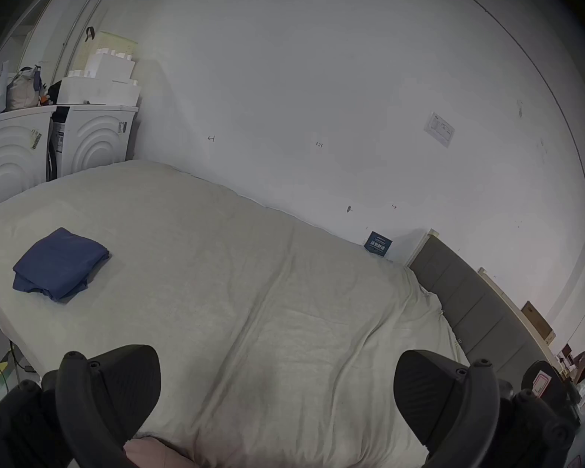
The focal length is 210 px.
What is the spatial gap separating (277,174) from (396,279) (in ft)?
2.999

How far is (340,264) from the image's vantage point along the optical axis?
0.915m

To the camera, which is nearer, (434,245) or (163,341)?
(163,341)

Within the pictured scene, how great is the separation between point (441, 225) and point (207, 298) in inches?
61.74

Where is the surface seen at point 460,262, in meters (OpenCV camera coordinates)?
(0.897, 0.130, 0.880)

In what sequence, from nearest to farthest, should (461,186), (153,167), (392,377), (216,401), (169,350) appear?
(216,401)
(169,350)
(392,377)
(153,167)
(461,186)

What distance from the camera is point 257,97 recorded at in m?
1.080

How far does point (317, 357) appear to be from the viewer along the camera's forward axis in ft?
1.400

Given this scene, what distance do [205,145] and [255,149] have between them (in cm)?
33.2

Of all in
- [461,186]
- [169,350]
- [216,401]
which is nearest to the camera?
[216,401]

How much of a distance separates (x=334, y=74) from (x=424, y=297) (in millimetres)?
1341

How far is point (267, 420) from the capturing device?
25.7 cm

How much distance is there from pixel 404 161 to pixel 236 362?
1.371 meters

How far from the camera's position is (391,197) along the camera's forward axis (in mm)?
1267

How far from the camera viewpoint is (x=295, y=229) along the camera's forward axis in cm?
107.6

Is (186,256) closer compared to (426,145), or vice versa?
(186,256)

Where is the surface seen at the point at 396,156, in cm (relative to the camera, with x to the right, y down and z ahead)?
(65.3, -49.5, 116.8)

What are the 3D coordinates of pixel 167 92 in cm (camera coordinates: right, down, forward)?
(-82.4, -98.8, 105.1)

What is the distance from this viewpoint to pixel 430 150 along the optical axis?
113.0 centimetres

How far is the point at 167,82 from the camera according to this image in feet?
3.352

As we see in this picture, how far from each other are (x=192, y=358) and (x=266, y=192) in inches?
43.43

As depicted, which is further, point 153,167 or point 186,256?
point 153,167

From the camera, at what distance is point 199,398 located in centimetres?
24.6
